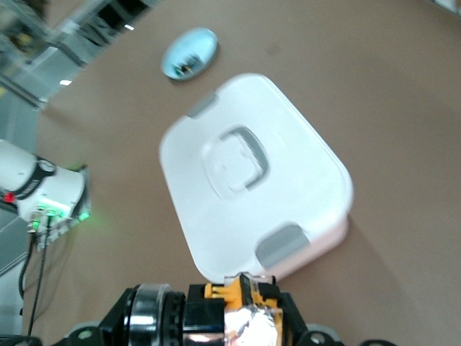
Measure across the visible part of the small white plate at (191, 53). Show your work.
Actual span: about 18.1 cm
Edges: (169, 76), (212, 32)
Span in the image = sqrt((212 - 169)^2 + (76 - 32)^2) = 62 px
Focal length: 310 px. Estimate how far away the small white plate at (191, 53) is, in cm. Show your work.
Distance from the camera = focal length * actual span / span in the image = 310 * 18.1 / 62 = 90.5 cm
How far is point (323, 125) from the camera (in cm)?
60.4
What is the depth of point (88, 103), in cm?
111.9
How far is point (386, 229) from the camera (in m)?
0.470
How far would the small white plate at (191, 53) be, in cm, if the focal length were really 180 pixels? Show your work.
Distance from the camera = focal length * actual span / span in the image = 180 * 18.1 / 62 = 52.5 cm
